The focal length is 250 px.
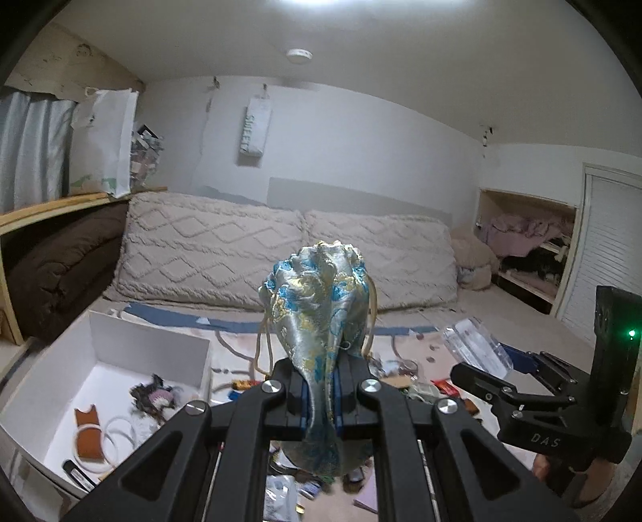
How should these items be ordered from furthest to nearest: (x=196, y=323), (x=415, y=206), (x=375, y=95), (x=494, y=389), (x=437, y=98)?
(x=415, y=206) → (x=375, y=95) → (x=437, y=98) → (x=196, y=323) → (x=494, y=389)

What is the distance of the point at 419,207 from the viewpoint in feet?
4.492

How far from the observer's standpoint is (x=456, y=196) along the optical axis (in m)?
1.387

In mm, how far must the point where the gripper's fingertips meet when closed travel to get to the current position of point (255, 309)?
622

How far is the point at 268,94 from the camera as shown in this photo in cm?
98.9

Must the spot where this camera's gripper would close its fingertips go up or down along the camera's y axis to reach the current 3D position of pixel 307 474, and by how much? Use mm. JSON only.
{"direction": "down", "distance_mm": 241}

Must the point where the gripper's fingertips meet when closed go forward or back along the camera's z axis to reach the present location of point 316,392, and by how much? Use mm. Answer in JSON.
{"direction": "back", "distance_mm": 47}

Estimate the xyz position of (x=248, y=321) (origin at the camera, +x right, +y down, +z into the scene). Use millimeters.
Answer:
(-195, 128, 664)

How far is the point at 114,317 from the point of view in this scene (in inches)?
12.44

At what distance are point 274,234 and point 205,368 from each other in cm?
57.2

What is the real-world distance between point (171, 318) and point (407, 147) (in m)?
1.405

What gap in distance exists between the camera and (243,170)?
1.122 meters

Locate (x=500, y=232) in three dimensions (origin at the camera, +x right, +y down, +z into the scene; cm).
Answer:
(115.3, -27.5, 123.7)

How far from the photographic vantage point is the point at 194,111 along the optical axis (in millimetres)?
944

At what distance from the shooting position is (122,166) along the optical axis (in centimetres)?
57.5

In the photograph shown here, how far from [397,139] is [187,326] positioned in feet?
4.442

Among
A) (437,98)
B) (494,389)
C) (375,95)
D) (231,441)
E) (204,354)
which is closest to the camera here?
(231,441)

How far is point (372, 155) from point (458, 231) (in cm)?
69.4

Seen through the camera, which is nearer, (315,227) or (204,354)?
(204,354)

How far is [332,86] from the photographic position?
40.57 inches

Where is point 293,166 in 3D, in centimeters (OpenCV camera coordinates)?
(-12.7, -55.5, 116.0)

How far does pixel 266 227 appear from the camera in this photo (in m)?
0.805

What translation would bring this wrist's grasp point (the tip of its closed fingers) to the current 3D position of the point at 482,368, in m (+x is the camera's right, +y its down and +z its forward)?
(0.132, 0.040, 0.026)

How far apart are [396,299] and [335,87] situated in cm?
111.5

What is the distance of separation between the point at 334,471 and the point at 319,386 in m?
0.042

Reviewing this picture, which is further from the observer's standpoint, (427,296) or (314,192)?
(314,192)
